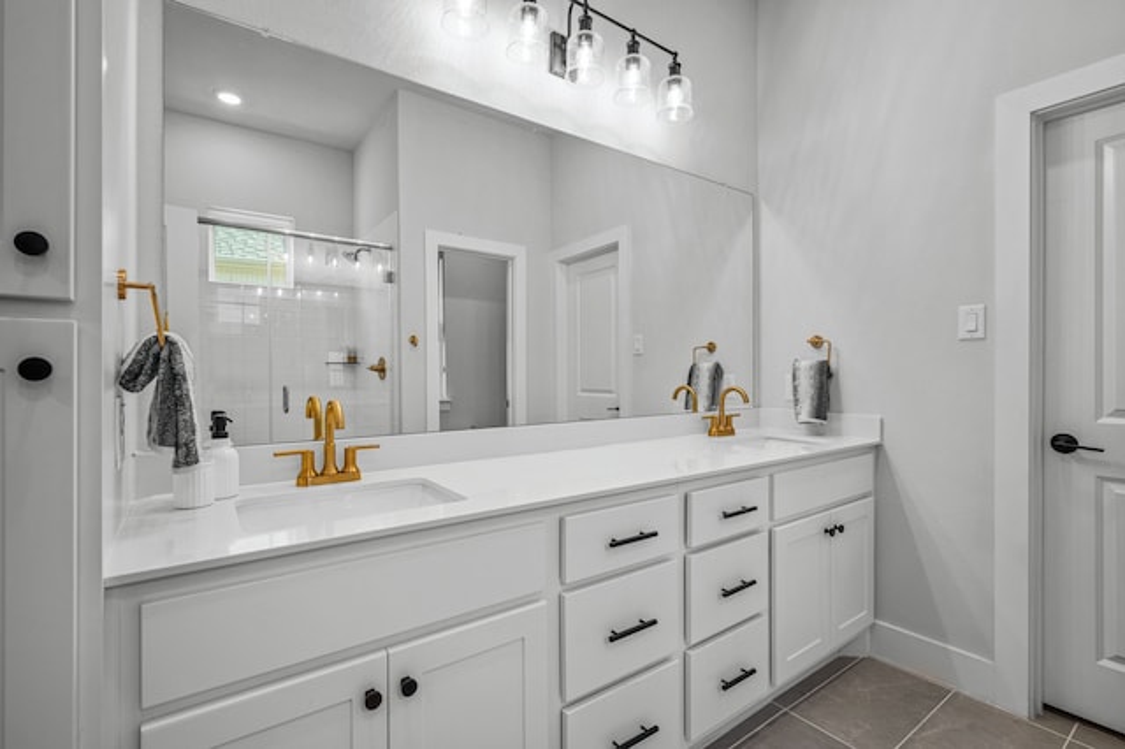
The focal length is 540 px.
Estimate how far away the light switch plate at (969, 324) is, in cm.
184.6
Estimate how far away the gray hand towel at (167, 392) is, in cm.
96.6
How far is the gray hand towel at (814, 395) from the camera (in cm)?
216.2
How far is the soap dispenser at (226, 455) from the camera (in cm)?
116.1
